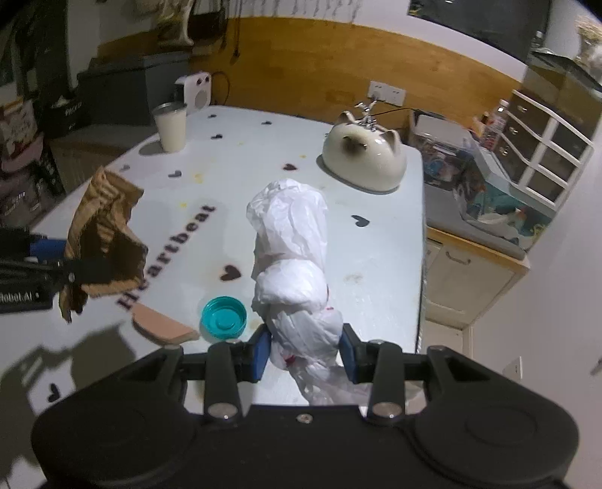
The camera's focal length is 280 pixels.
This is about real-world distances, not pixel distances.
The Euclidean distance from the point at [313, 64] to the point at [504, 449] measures 145.1 centimetres.
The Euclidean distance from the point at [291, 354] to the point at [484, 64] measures 141.3 centimetres.
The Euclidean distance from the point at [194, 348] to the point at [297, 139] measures 55.2 centimetres.
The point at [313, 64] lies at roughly 110.4 centimetres from the camera.
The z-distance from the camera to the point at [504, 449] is 3.5 centimetres.
